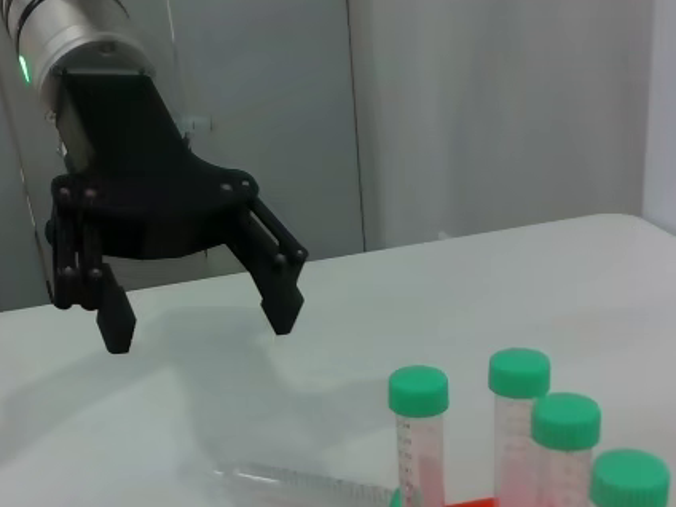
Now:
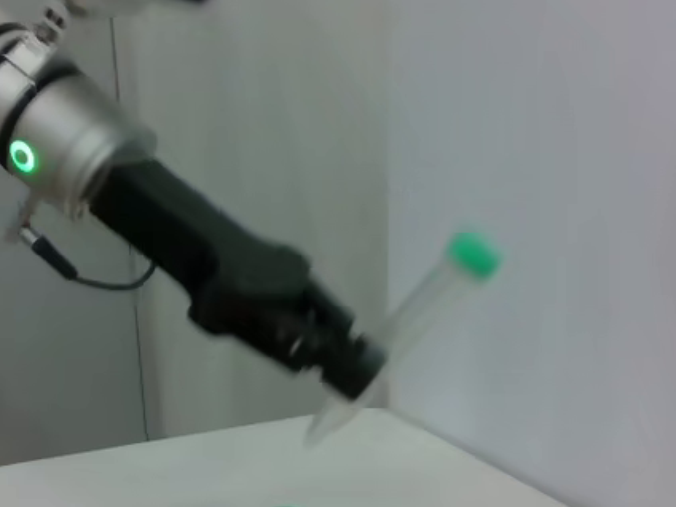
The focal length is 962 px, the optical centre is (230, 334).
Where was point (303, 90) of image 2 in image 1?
out of view
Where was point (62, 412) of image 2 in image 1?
[278, 211]
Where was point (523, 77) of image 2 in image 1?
out of view
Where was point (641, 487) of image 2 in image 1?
out of view
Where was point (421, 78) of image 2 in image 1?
out of view
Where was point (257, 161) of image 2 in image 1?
out of view
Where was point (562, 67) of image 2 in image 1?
out of view
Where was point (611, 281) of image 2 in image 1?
out of view
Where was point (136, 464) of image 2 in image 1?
[350, 277]
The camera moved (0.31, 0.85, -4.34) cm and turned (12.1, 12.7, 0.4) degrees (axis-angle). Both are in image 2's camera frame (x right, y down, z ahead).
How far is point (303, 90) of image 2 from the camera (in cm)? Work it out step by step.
Same point in image 1: out of view, so can't triangulate
Estimated depth ~ 132.0 cm
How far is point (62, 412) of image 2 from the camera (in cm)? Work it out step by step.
Same point in image 1: (278, 211)
Lens distortion: small
Corrected for the turn = (278, 211) rotated by (-12.1, -12.7, -0.4) degrees = (62, 416)
Parallax in y = 416 - 412 = 4 px, too small to triangulate
Estimated depth ~ 212.5 cm
